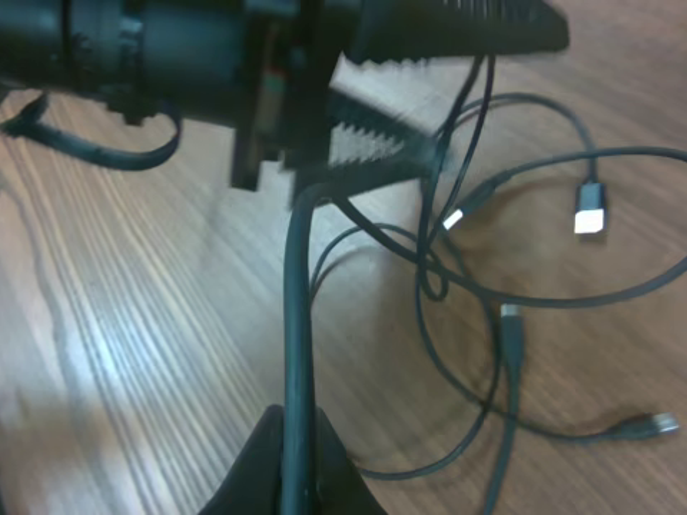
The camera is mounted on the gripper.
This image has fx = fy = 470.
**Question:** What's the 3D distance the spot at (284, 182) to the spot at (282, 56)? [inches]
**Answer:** 8.4in

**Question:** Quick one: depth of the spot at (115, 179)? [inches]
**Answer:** 15.9in

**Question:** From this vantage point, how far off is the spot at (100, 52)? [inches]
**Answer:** 5.4in

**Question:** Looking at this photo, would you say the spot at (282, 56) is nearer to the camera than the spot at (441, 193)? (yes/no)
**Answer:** Yes

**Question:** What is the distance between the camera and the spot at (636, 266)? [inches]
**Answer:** 10.4in

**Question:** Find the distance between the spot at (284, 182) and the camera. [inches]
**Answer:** 13.7in

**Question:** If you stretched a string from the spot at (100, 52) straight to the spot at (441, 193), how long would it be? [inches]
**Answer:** 8.8in

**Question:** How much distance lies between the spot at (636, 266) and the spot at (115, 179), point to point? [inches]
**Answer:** 15.7in

